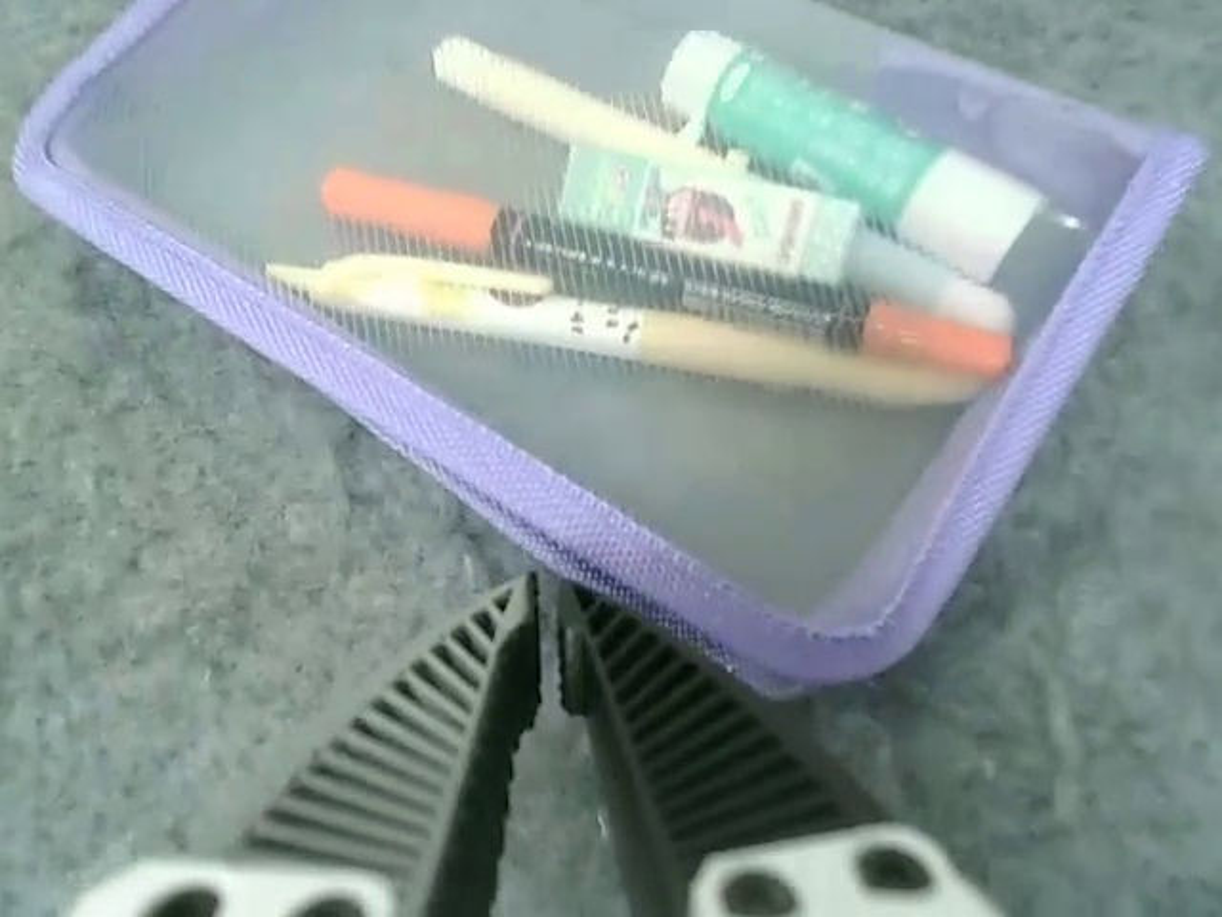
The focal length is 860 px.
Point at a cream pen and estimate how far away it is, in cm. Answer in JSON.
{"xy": [680, 342], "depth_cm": 17.6}
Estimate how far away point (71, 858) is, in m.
0.150
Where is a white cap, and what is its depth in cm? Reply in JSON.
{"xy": [701, 56], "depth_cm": 18.5}
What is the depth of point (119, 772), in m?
0.155
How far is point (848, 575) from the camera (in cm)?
16.1
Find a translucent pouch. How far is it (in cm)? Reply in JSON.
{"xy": [728, 291], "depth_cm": 17.9}
